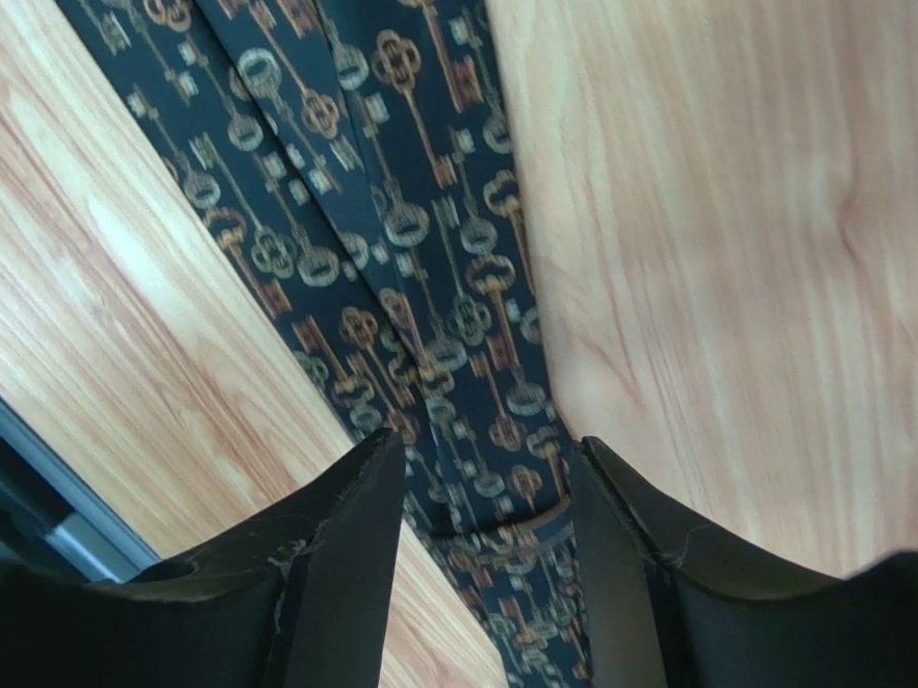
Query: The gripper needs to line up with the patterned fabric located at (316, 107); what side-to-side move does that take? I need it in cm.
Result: 4 cm to the left
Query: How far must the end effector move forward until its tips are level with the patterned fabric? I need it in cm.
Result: approximately 6 cm
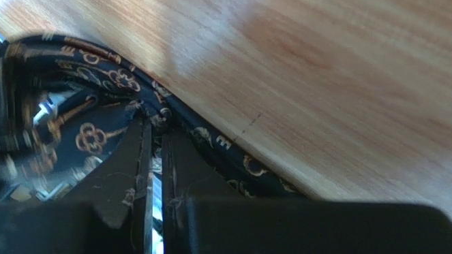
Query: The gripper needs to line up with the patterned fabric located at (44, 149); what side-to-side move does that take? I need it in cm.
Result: 4 cm to the left
